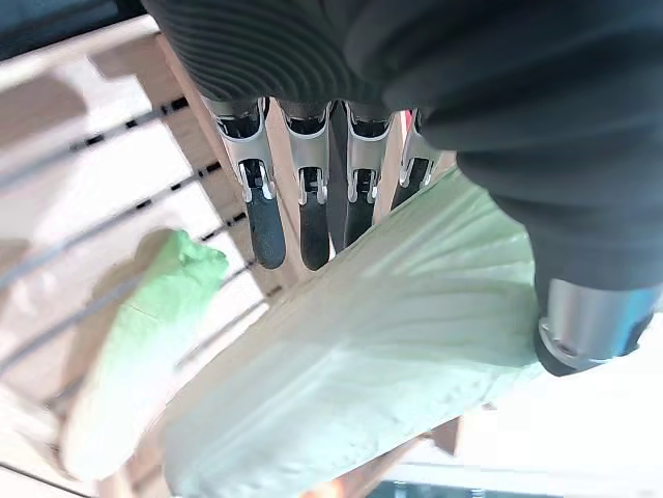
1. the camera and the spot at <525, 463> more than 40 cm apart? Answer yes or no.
yes
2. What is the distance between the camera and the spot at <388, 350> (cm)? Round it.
11
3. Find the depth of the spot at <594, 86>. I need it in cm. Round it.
4
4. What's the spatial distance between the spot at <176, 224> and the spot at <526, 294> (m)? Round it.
0.42
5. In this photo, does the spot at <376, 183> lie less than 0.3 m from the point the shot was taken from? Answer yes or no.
yes
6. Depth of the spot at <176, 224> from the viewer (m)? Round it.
0.42
